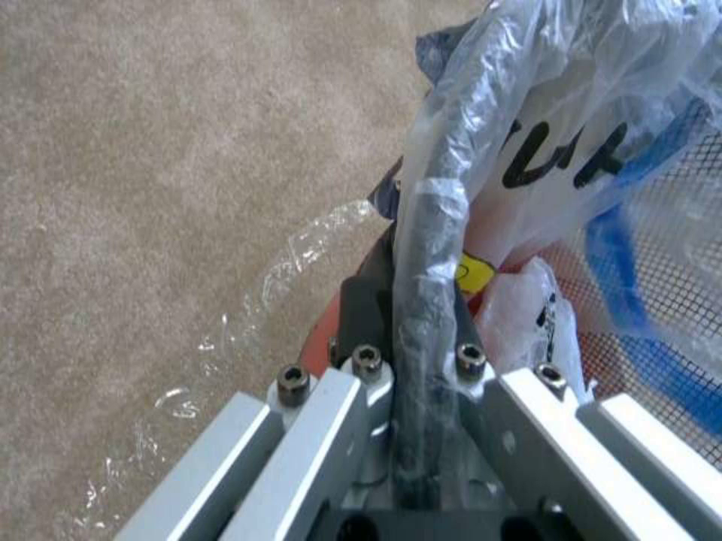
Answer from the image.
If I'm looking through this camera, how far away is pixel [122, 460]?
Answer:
35.0 cm
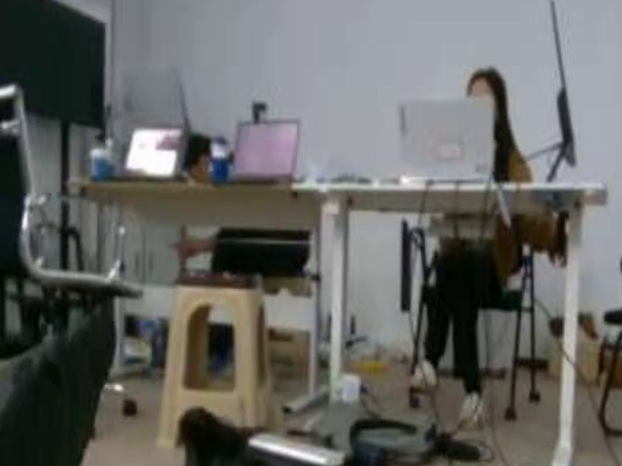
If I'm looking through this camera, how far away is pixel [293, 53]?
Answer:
498.9 cm
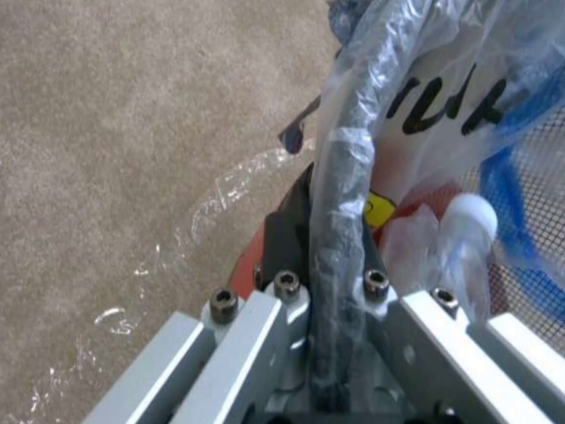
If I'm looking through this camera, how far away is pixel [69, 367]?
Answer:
34.5 cm
